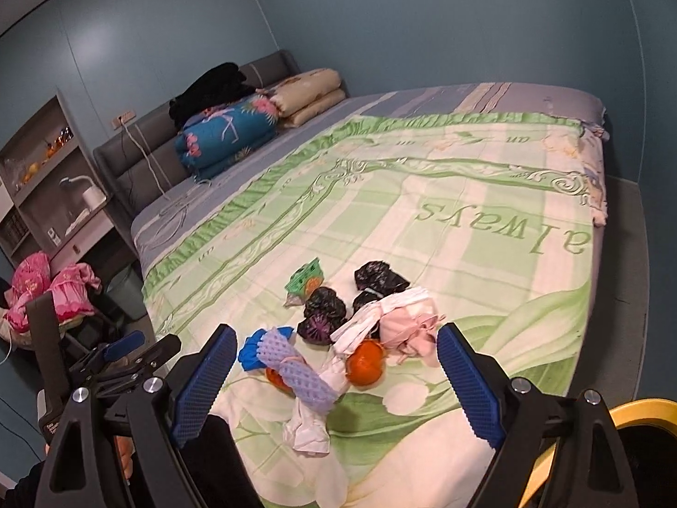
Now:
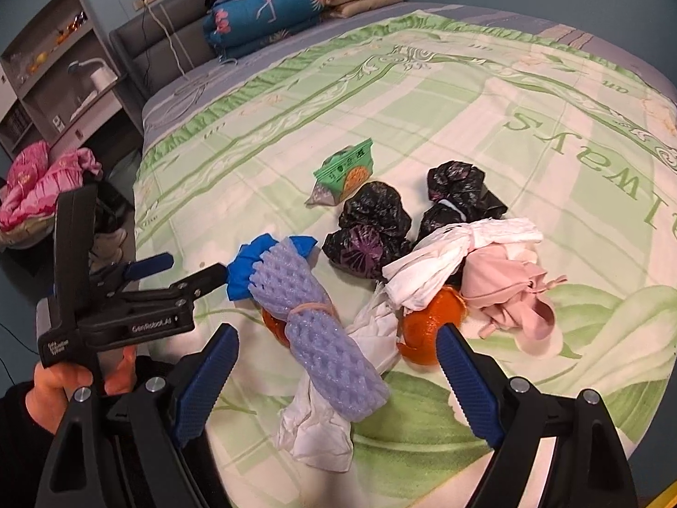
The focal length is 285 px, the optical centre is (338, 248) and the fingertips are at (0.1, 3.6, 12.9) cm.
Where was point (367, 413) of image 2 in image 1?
[331, 407]
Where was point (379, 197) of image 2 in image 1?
[324, 296]
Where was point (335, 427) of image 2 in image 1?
[316, 426]
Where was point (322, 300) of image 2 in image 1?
[297, 355]
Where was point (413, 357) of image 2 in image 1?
[356, 382]
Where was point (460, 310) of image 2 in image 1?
[380, 350]
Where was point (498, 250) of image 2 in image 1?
[400, 311]
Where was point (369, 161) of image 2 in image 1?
[319, 272]
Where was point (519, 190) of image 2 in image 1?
[423, 266]
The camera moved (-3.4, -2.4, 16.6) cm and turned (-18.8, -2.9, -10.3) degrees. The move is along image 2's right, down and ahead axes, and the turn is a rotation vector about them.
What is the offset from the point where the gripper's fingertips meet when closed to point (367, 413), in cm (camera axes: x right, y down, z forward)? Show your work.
Match in image 1: (331, 407)
Lens distortion: large, but it has little effect on this depth
With the camera's turn undone = (331, 407) rotated by (18.8, 2.9, 10.3) degrees = (328, 298)
Disparity in y = 298 - 413 = -115 px
Pixels from centre = 298 - 248 = 50 px
Depth = (focal length * move down - pixels from centre * move ahead) / disparity = (285 * (-2.4) - 50 * 16.6) / (-115) = (-684 - 830) / (-115) = -1514 / (-115) = 13.2 cm
Right of the camera: about 1.5 cm
Down from the camera: about 8.8 cm
From the fingertips = (right, down, depth) - fingertips = (1.5, 8.8, 13.2) - (0.1, 3.6, 12.9) = (1.4, 5.2, 0.3) cm
Between the fingers? no
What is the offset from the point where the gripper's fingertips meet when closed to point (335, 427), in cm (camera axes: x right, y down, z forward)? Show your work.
Match in image 1: (316, 426)
Lens distortion: too large to triangulate
Estimated depth: about 16.5 cm
Right of the camera: about -0.2 cm
Down from the camera: about 12.1 cm
From the fingertips = (right, down, depth) - fingertips = (-0.2, 12.1, 16.5) - (0.1, 3.6, 12.9) = (-0.3, 8.5, 3.6) cm
Between the fingers? no
